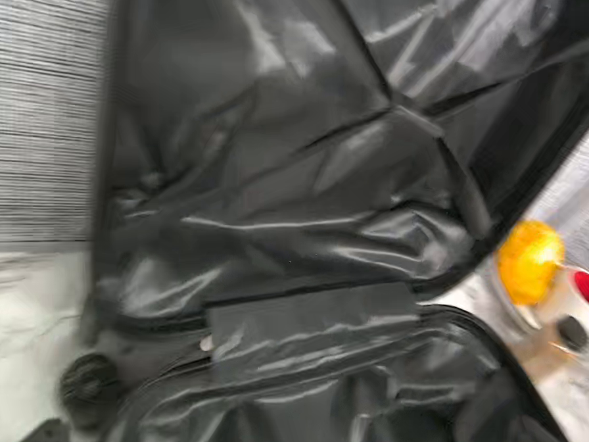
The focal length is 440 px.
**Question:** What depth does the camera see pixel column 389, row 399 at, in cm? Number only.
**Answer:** 46.3

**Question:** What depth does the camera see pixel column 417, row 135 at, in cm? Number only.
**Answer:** 40.2

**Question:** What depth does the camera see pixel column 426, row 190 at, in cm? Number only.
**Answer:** 47.1

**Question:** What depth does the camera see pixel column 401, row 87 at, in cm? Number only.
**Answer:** 35.7

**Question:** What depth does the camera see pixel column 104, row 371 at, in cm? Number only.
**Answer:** 35.7

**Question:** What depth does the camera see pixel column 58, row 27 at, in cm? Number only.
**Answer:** 33.4

